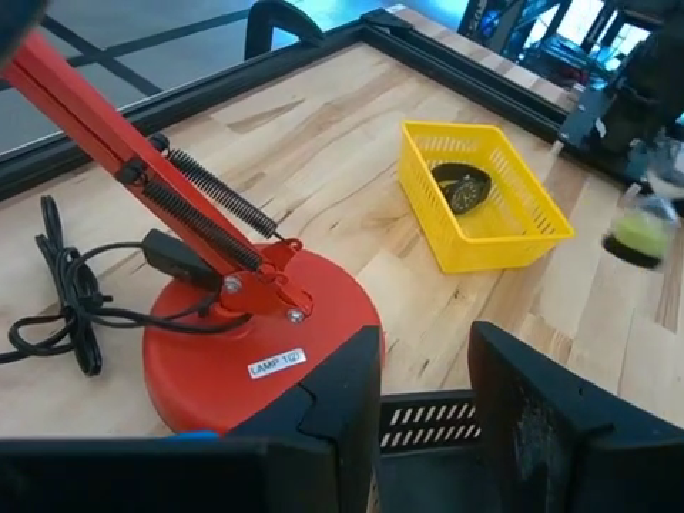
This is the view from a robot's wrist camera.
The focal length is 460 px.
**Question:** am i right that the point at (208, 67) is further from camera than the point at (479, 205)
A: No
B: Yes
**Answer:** B

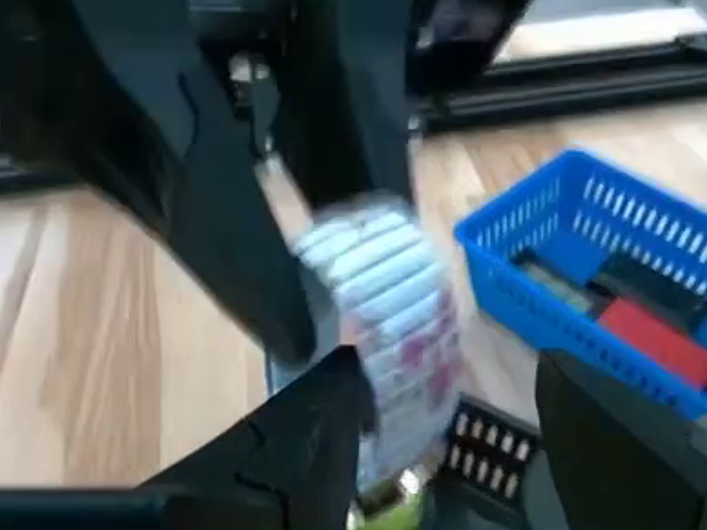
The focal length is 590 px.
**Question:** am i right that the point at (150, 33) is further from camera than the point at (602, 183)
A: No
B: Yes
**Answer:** A

